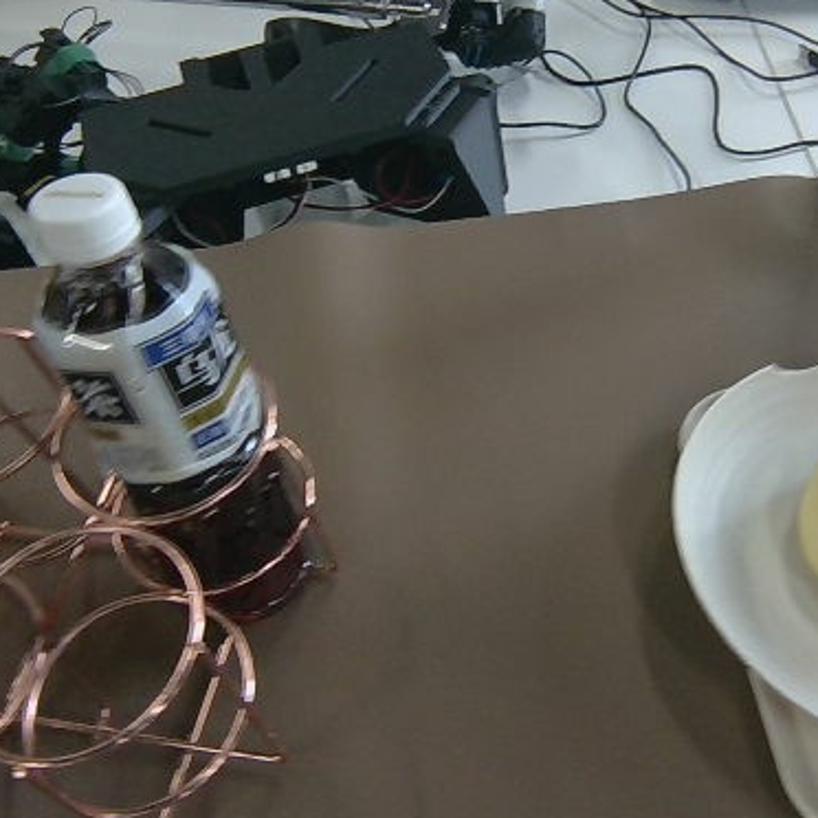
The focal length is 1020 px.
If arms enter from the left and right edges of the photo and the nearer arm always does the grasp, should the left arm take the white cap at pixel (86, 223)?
yes
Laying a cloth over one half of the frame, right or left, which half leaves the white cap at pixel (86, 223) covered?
left
